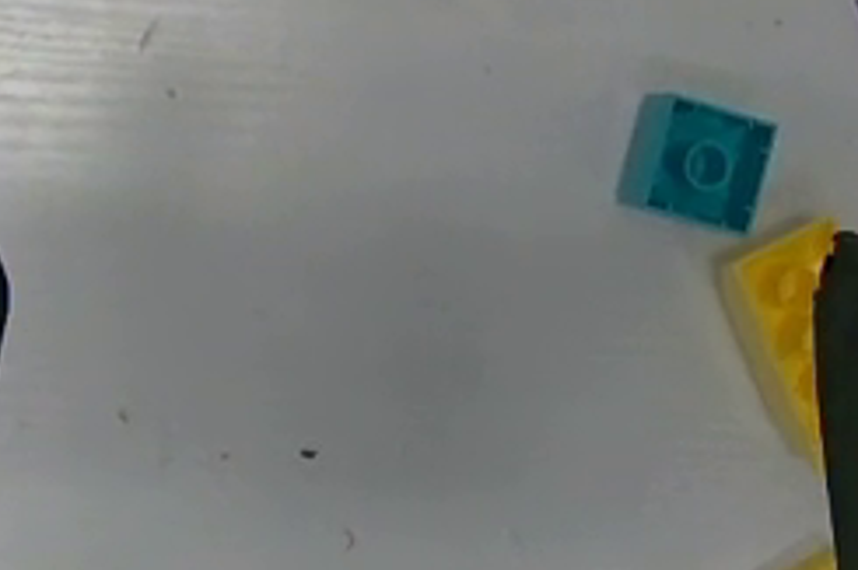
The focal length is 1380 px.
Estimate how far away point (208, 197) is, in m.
0.358
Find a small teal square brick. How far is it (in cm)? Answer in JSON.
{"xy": [695, 166], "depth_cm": 37.0}
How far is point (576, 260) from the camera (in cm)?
37.7
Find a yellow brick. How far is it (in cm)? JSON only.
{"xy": [775, 278], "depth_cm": 37.0}
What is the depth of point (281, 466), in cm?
36.2
